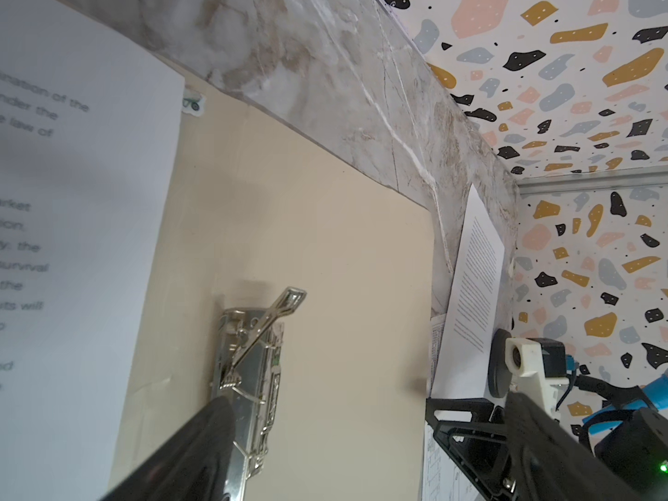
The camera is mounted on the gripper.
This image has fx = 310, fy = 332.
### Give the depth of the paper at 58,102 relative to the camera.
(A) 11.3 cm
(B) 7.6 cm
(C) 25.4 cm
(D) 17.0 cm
A

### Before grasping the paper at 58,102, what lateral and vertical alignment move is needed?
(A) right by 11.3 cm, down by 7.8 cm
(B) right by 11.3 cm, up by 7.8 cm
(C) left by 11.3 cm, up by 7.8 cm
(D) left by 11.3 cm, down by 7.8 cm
C

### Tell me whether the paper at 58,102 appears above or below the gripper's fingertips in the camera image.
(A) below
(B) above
B

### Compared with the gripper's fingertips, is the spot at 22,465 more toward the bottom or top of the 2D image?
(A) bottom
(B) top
A

